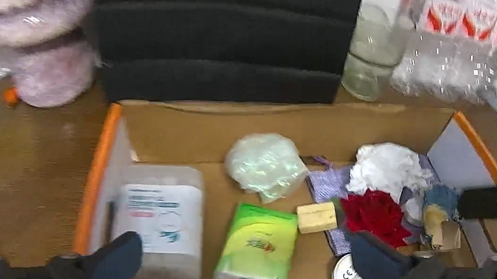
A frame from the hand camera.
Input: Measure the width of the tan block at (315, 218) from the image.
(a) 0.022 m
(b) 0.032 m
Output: (b)
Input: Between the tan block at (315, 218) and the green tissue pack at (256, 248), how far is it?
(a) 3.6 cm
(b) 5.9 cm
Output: (b)
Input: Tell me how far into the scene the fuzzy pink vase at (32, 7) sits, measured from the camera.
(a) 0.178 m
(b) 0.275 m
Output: (b)
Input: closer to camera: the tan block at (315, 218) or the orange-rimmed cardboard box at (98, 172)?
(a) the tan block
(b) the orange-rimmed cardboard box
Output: (b)
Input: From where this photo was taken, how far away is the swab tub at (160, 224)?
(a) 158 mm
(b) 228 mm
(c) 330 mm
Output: (b)
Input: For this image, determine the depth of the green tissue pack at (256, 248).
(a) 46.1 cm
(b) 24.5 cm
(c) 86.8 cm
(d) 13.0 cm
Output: (b)
